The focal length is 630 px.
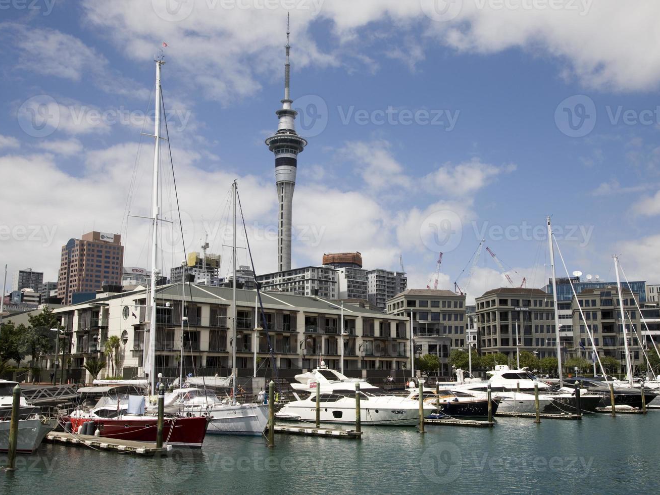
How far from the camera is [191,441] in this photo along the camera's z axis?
37286 millimetres

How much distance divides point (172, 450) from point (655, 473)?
2666cm

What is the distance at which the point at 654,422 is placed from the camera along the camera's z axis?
55173 millimetres

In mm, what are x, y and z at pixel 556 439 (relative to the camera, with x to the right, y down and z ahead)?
(16025, 13588, 43886)

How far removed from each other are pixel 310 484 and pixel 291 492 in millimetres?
1627

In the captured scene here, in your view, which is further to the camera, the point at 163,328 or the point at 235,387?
the point at 163,328

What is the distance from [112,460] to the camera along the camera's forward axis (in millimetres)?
34575

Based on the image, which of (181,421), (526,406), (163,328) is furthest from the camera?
(163,328)

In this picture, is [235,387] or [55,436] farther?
[235,387]

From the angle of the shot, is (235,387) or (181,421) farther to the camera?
(235,387)

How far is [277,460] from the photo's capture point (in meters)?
35.5

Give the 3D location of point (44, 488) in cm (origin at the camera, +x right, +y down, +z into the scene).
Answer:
(-1296, 1093, 2863)

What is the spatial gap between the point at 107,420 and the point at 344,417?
1988 centimetres

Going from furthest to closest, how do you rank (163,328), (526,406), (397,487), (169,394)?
(163,328) > (526,406) > (169,394) > (397,487)

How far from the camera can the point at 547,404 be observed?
5945 centimetres

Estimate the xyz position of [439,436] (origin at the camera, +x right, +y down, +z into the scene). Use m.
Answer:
(7.98, 13.84, 45.57)

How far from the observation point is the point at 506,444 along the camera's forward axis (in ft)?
136

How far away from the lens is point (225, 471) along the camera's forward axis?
32.4 m

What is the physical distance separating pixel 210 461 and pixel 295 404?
58.8ft

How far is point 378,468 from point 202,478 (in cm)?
925

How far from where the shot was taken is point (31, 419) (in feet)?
115

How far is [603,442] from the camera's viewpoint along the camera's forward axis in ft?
140

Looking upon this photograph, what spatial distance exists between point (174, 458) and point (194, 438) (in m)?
2.39
